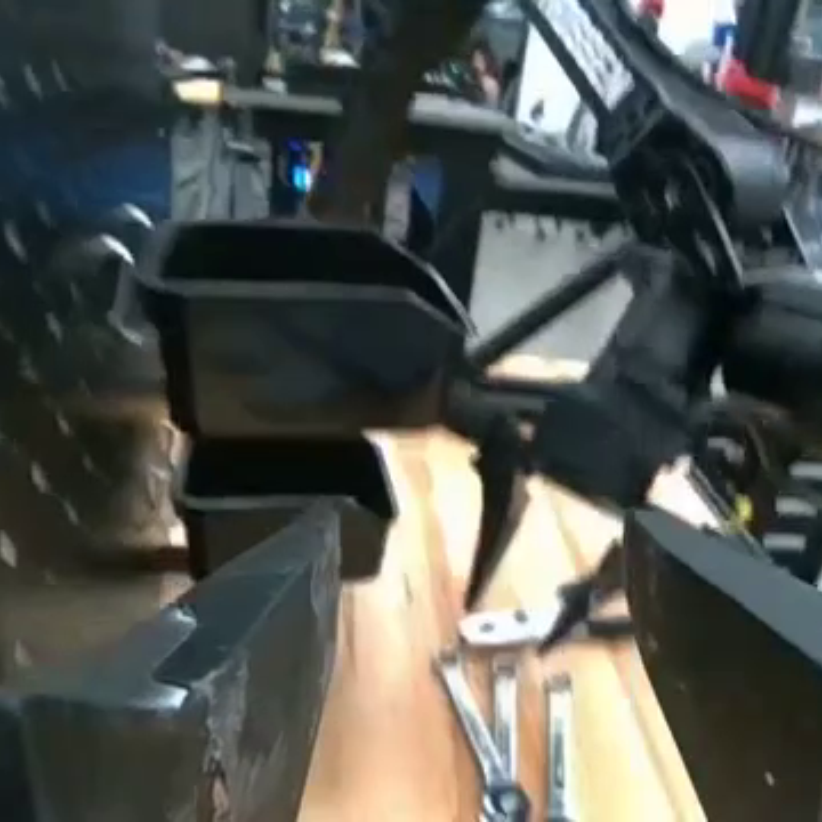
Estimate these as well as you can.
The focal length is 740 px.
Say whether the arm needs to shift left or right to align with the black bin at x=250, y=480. Looks like left.
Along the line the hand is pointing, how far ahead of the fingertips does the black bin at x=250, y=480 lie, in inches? 9.9in forward.
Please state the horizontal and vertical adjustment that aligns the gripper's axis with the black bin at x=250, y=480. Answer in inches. Go 3.9in left and 4.2in down.
